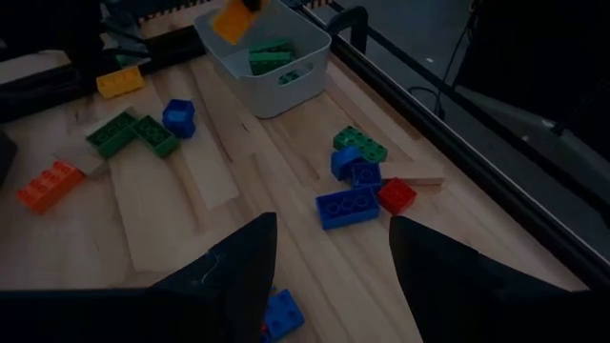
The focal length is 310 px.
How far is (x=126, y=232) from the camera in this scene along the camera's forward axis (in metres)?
0.35

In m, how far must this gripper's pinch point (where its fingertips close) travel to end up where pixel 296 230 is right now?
0.24

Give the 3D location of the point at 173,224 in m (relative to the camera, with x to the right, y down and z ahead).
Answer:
(-0.154, 0.060, 0.357)

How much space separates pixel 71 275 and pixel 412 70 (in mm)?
1924

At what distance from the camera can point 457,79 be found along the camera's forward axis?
169.7 centimetres

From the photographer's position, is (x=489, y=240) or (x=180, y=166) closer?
(x=489, y=240)

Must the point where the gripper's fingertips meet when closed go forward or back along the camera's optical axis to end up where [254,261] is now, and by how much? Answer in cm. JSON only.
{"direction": "back", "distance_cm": 3.4}

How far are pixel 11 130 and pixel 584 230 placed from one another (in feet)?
5.71

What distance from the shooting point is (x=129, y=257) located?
1.099 feet

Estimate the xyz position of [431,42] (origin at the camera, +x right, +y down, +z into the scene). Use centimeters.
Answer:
(81.1, -85.4, 201.2)

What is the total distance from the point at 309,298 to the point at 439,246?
0.817 feet

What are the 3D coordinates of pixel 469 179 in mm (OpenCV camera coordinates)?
(198, 8, 377)

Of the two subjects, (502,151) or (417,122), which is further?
(502,151)

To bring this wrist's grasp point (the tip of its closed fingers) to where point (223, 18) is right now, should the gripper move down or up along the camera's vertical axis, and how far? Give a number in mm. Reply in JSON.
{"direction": "up", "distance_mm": 178}

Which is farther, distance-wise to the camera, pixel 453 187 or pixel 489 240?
pixel 453 187

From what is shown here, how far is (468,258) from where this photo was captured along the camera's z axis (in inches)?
2.84

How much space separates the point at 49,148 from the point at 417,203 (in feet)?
1.66

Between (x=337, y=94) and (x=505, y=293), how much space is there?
17.44 inches

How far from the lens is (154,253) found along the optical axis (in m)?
0.34

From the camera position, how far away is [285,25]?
0.50 metres

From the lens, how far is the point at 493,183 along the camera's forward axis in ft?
1.17

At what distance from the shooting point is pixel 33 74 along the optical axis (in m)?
0.50

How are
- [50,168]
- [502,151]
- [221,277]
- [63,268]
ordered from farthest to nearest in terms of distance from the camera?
[502,151]
[50,168]
[63,268]
[221,277]

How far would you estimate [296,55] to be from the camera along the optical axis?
0.52 m

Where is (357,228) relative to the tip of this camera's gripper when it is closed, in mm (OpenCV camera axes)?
(46, 43, 236)

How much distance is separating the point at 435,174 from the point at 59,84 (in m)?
0.58

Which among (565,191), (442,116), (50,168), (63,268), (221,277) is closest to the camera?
(221,277)
